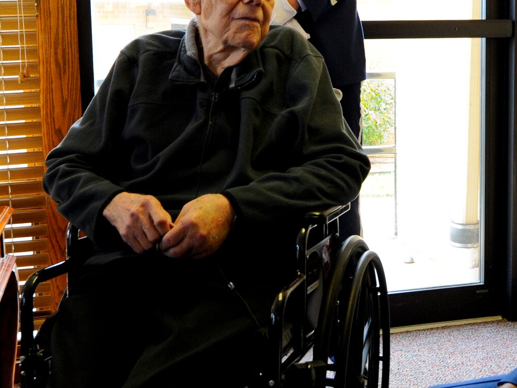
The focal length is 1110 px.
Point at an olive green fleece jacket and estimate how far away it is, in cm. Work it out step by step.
Pixel: (212, 140)
Opposite edges: (49, 152), (353, 137)
Size in pixels = √((353 - 49)² + (152 - 137)²) = 304 px
Actual size ≈ 51.2 cm
Distance = focal length · actual size / size in pixels = 1110 · 51.2 / 304 = 186.9 cm
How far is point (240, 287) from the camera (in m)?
1.696
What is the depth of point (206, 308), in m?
1.630
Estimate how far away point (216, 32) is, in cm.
195.8
